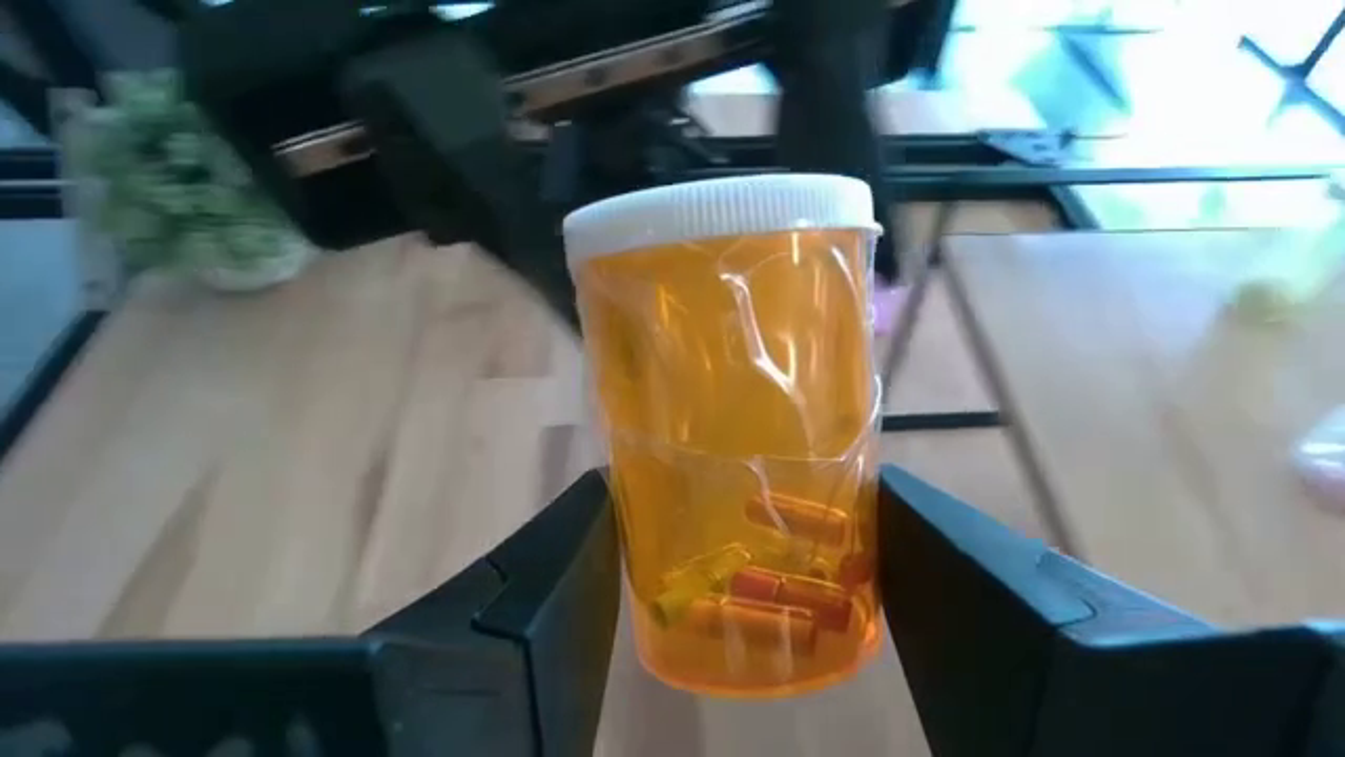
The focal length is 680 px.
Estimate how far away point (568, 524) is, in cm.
8.3
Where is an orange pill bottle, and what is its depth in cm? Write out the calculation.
Location: (721, 266)
Edge pixels: (714, 182), (779, 695)
Span in the image = sqrt((779 - 714)^2 + (695 - 182)^2) = 517 px
Real span ≈ 6.7 cm
Depth = focal length * real span / span in the image = 680 * 6.7 / 517 = 8.8 cm
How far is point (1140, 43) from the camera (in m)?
2.71
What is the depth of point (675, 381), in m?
0.09
